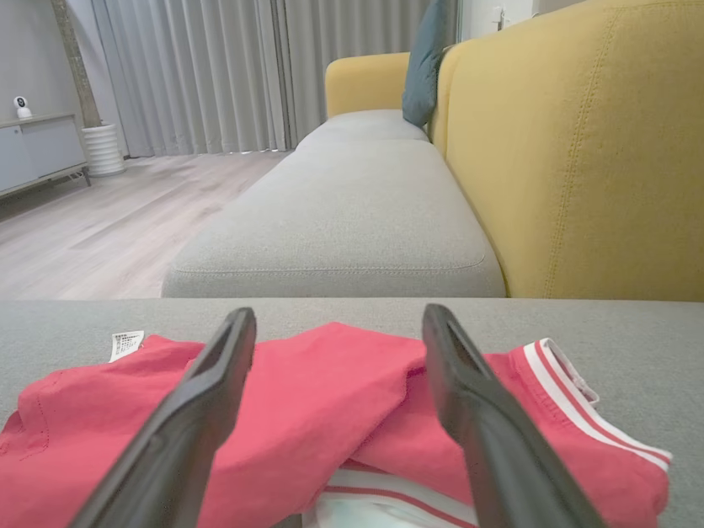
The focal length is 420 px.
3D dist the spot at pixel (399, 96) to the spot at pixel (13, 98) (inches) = 101.6
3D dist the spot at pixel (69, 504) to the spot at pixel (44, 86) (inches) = 147.1
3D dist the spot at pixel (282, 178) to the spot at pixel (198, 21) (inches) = 126.7
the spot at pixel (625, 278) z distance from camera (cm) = 52.8
